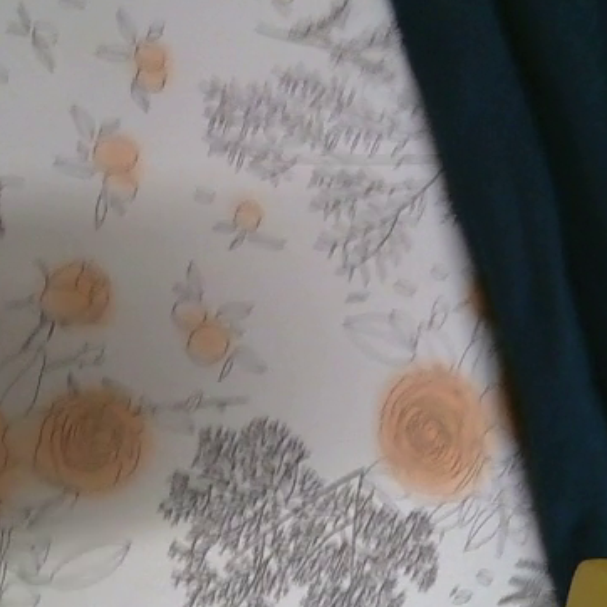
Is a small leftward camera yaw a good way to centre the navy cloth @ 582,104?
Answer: no
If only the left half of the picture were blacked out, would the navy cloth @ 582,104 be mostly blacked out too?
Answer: no
